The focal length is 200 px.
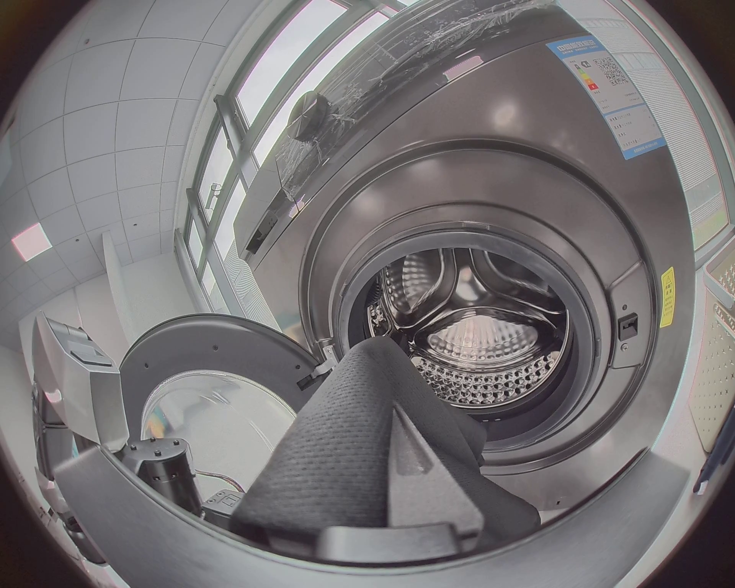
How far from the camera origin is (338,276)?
251mm

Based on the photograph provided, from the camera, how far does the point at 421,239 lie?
0.174 m

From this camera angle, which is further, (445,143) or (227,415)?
(227,415)

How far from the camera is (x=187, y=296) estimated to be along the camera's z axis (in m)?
2.813

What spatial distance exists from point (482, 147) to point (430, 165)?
4.6 cm

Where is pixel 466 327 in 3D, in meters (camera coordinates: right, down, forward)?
(0.253, 0.088, 0.476)

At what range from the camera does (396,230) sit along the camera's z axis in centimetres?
19.0

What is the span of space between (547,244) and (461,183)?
0.086m

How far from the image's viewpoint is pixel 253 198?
10.95 inches

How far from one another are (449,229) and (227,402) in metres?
0.346

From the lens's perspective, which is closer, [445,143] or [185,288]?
[445,143]

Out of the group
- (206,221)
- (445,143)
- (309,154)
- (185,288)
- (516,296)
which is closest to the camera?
(445,143)

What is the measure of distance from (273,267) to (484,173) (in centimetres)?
31.4

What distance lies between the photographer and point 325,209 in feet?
0.708

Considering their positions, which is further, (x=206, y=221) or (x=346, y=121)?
(x=206, y=221)

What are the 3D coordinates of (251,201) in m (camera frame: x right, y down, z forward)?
(-0.194, -0.152, 0.283)

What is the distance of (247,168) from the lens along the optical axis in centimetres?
129.5

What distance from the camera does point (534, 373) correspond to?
13.54 inches

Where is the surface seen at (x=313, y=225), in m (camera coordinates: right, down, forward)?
(-0.068, -0.084, 0.234)

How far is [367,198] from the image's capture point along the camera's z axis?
19.1 cm

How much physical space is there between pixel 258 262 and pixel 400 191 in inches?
11.20

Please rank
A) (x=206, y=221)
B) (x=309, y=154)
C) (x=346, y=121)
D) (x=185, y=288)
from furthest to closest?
(x=185, y=288)
(x=206, y=221)
(x=309, y=154)
(x=346, y=121)
